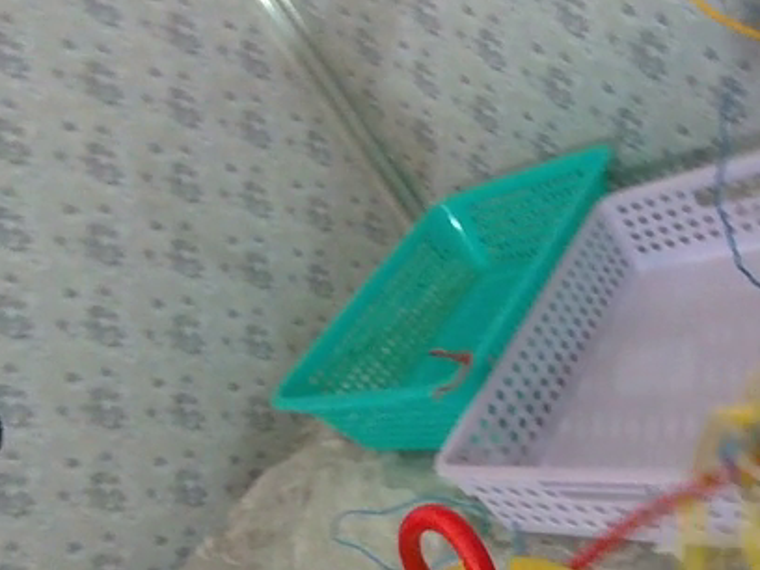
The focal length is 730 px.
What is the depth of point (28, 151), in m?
0.724
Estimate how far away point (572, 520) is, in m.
0.468
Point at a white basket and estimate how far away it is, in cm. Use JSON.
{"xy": [647, 332], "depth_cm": 62.6}
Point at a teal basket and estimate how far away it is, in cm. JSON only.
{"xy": [461, 282], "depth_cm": 87.3}
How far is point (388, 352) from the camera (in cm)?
77.9
